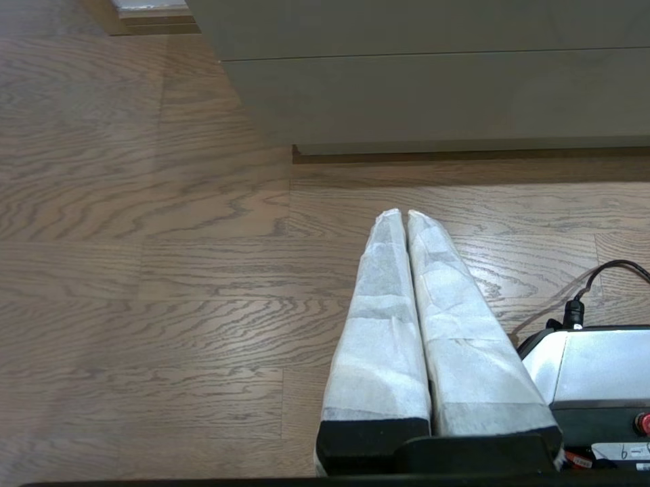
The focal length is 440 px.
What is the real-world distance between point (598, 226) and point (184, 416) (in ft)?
2.994

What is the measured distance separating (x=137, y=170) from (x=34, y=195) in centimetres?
23.7

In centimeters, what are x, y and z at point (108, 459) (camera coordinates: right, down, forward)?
(-40.8, 41.1, 86.8)

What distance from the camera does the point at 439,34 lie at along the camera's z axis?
565mm

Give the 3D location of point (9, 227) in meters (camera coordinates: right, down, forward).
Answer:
(-0.691, -0.035, 1.034)

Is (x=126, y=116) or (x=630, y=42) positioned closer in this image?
(x=630, y=42)

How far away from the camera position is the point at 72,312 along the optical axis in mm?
959

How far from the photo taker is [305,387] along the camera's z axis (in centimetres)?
85.5

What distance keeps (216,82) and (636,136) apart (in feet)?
3.033

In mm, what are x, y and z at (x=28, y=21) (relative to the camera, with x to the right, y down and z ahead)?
(-744, -559, 1189)

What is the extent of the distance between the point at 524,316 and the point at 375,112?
487 millimetres

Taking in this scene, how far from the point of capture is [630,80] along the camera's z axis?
641 mm

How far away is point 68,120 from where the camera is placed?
3.578 feet

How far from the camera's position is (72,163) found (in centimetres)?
105.7

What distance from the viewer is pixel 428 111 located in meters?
0.755

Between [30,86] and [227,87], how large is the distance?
1.602ft

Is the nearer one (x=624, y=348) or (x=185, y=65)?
(x=624, y=348)

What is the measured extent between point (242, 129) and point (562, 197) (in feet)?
2.355

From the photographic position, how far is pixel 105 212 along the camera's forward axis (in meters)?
1.012

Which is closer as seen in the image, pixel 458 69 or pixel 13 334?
pixel 458 69

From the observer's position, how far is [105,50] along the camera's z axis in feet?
3.728
